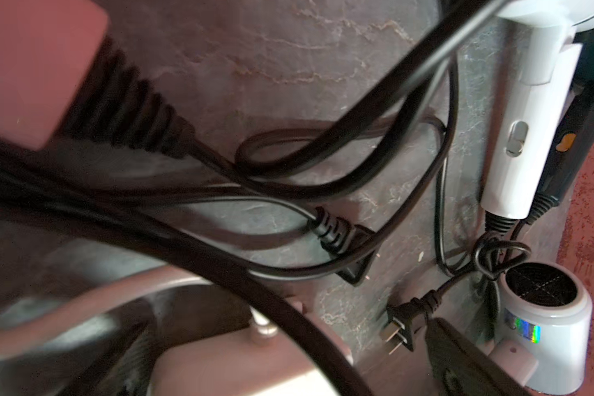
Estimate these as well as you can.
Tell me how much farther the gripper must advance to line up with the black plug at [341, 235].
The along-axis distance from the fingertips to the black plug at [341, 235] works out to 0.039 m.
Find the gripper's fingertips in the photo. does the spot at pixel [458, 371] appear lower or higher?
In the photo, the spot at pixel [458, 371] appears lower than the gripper's fingertips.
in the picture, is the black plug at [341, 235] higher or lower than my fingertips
The black plug at [341, 235] is higher in the picture.
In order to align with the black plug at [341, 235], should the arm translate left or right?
To grasp the black plug at [341, 235], the jaws have to slide right.
